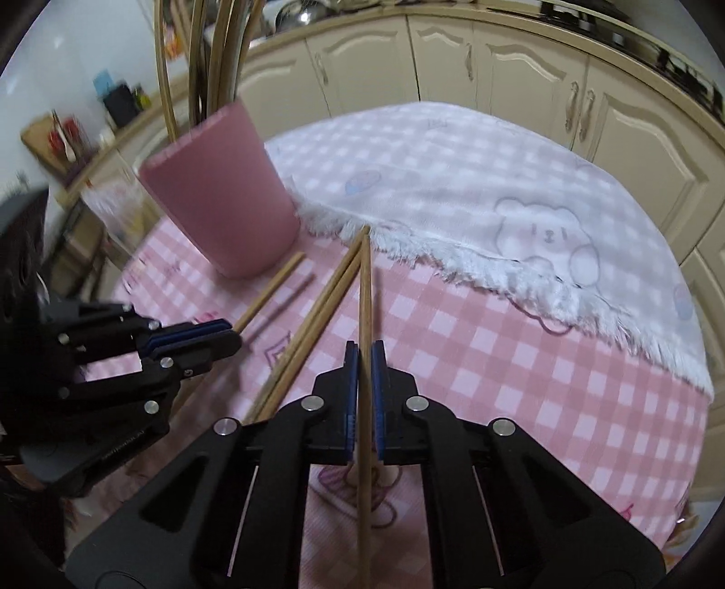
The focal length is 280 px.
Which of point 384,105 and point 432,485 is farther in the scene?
point 384,105

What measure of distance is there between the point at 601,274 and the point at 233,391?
0.788ft

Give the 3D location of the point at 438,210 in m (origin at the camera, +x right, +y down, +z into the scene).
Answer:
(0.049, -0.046, 0.181)

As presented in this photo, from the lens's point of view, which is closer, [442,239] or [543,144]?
[442,239]

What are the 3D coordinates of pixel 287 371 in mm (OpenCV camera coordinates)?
(-42, 51, 144)

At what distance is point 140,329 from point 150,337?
11 mm

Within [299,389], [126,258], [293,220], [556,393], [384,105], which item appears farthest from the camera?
[384,105]

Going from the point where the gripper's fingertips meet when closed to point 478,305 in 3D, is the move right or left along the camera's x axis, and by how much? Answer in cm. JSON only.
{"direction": "right", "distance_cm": 6.0}

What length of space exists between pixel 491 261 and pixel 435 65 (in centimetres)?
108.1

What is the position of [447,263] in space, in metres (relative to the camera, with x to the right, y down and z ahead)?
(0.047, -0.009, 0.156)

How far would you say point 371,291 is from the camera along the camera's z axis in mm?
163

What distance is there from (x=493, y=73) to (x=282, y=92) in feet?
2.491

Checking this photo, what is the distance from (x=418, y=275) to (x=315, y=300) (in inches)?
2.48

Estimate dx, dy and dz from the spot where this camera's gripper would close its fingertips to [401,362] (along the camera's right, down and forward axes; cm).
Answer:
(1.7, 0.6, 0.8)

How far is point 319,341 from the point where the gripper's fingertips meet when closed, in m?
0.036

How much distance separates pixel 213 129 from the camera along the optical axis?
0.111 meters

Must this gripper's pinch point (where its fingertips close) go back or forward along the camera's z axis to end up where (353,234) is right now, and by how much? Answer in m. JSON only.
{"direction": "forward", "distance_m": 0.054}

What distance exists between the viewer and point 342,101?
0.994 m

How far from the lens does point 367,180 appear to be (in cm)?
21.3

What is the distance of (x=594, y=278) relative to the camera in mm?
129

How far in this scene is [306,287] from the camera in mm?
175

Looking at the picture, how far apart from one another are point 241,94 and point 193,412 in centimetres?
108.1

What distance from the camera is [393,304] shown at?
0.509ft

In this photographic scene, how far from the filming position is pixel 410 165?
215mm

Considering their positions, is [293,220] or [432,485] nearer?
[432,485]

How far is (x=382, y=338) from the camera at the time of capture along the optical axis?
146 mm

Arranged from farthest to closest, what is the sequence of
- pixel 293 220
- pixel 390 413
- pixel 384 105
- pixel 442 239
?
pixel 384 105 > pixel 293 220 > pixel 442 239 > pixel 390 413
